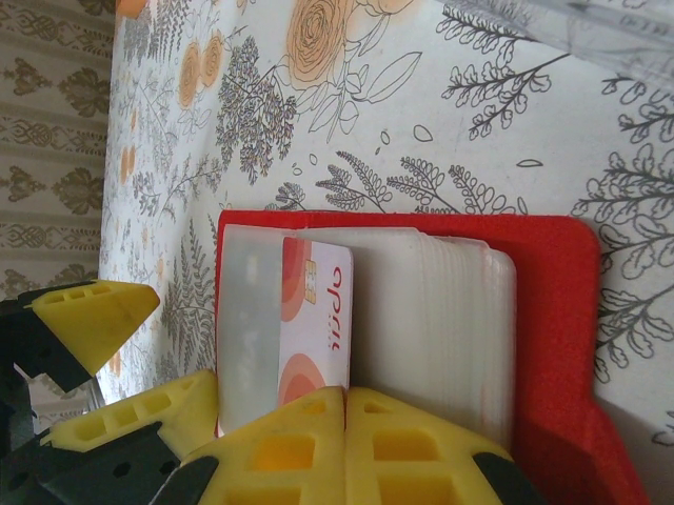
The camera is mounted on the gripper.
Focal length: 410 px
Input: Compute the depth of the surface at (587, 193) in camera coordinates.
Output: 0.069 m
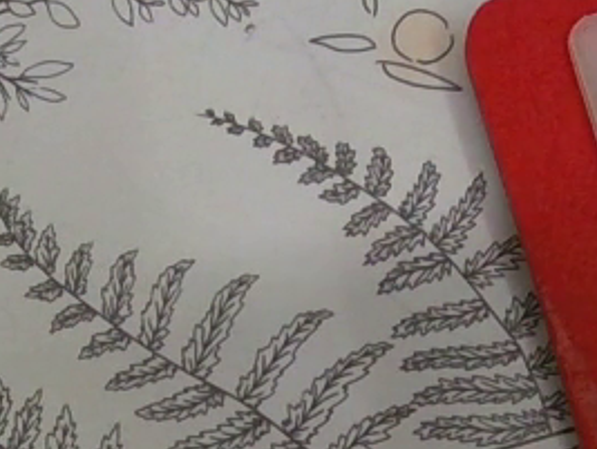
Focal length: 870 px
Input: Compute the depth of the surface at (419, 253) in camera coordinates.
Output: 0.105 m
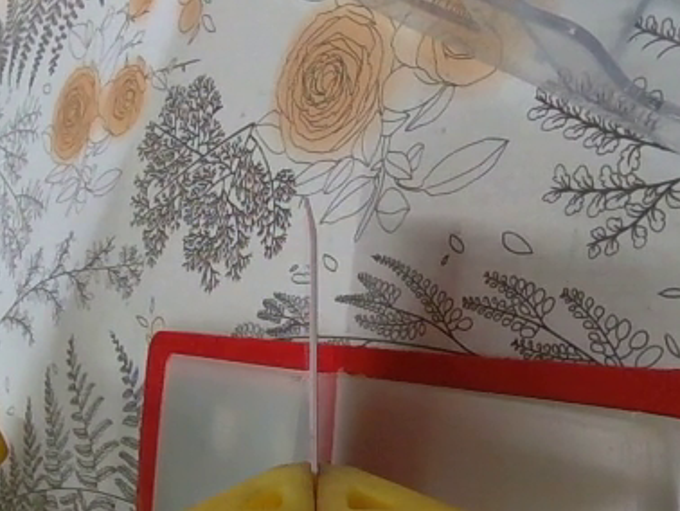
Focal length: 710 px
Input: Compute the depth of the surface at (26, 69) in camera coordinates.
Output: 0.323 m
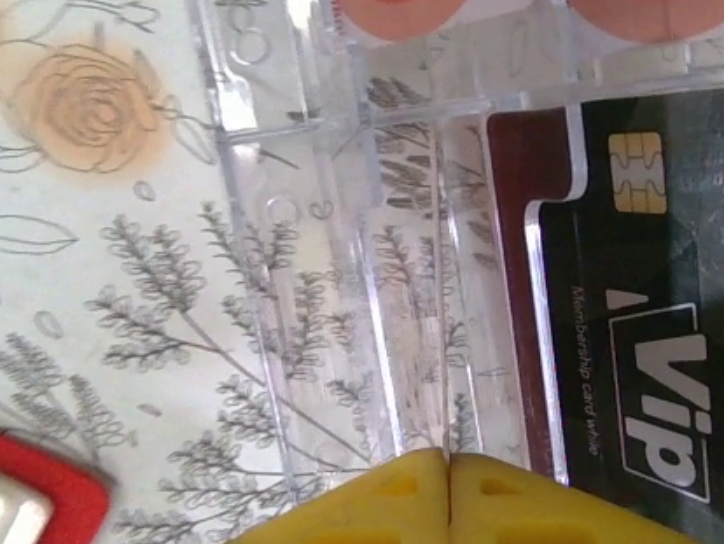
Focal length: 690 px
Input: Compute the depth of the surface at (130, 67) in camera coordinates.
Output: 0.148 m
